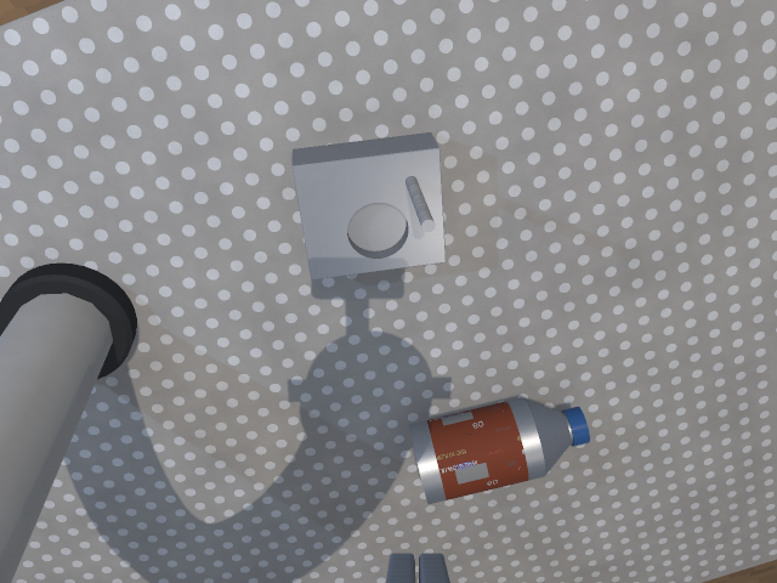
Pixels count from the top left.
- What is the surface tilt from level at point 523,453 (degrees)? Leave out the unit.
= 25
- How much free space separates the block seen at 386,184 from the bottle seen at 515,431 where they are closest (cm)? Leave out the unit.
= 14.5
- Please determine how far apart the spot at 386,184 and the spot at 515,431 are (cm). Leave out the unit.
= 22.3
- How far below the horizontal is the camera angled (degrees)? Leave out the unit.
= 59
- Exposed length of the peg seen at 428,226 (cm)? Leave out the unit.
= 6.8
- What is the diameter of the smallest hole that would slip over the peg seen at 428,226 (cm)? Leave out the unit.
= 0.8
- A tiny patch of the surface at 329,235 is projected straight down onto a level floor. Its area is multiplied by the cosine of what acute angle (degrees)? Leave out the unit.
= 0
